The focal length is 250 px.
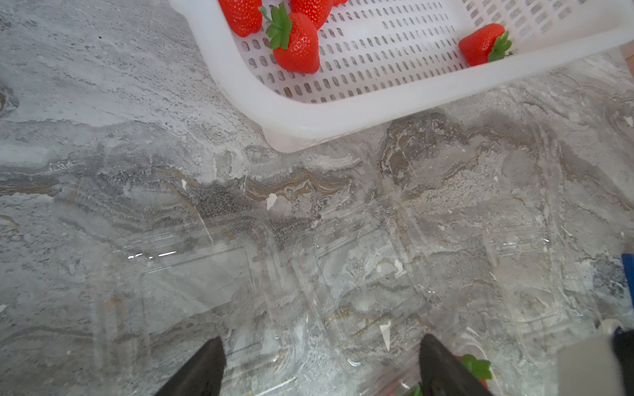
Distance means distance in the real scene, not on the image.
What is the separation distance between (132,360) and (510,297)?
0.983 feet

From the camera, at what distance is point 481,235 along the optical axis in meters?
0.234

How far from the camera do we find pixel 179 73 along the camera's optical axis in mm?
197

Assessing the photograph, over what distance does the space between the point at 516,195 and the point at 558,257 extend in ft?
0.242

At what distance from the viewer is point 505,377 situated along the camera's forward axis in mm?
202

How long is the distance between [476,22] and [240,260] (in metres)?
0.349

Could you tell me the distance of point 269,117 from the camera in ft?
0.307

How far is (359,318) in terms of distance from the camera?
0.601 ft

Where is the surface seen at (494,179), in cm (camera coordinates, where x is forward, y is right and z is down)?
(25.8, 18.8, -1.8)

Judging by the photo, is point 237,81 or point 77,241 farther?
point 77,241

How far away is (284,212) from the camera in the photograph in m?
0.190

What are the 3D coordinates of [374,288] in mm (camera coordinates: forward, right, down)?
(192, 46, 67)

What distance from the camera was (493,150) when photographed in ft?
0.884

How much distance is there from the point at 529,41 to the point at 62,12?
1.312 feet

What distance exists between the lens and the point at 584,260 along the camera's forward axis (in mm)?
263

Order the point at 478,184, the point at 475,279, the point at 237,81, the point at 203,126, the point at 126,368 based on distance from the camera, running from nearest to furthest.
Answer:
the point at 237,81 < the point at 126,368 < the point at 203,126 < the point at 475,279 < the point at 478,184

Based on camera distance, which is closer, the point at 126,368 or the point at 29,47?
the point at 126,368

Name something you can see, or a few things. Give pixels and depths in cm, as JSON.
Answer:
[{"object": "marble table", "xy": [70, 133], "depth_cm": 16.6}, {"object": "empty clamshell container", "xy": [196, 282], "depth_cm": 16.2}, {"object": "white perforated basket", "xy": [356, 118], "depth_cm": 10.8}]
